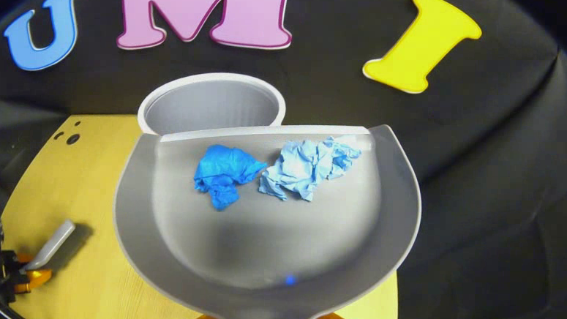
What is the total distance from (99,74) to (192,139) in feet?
1.687

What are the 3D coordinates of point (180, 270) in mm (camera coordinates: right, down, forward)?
(-66, 78, 122)

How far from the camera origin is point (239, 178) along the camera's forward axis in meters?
0.171

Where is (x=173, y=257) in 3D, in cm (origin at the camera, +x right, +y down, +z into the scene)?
(-7.4, 7.2, 13.0)

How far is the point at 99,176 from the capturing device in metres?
0.400

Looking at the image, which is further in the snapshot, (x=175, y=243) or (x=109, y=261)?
(x=109, y=261)

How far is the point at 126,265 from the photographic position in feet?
0.927

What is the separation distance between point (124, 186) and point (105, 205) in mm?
336

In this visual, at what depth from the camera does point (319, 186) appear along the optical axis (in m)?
0.175

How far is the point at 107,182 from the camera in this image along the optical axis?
1.290 ft

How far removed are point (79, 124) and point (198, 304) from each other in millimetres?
772

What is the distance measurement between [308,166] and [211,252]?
0.333ft

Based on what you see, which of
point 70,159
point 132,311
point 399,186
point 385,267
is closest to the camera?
point 385,267

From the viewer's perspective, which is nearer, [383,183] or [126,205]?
[126,205]

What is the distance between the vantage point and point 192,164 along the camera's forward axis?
0.179 meters

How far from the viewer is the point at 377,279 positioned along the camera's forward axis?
0.102 meters

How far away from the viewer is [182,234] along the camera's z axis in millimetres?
146

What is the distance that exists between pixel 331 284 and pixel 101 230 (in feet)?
1.368

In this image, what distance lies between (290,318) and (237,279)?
0.167 ft

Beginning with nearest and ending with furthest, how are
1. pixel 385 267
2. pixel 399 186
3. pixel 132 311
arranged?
pixel 385 267, pixel 399 186, pixel 132 311

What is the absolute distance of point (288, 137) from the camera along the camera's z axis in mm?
186

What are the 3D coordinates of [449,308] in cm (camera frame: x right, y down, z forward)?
(45.7, 40.2, 37.2)
